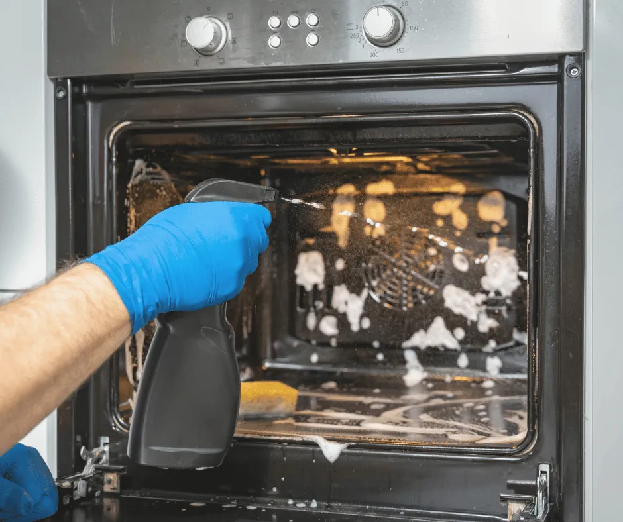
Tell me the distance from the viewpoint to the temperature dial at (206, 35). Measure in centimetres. Depth: 101.5 centimetres.
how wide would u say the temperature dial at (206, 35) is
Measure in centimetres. Around 4.1 centimetres across.
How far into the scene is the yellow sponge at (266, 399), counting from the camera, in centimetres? I'd estimate 116.4 centimetres.
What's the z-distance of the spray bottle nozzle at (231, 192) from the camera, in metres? It's about 0.972 metres away.
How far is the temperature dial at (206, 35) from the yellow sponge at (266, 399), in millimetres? approx 410 millimetres
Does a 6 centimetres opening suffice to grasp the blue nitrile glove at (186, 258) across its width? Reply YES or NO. NO
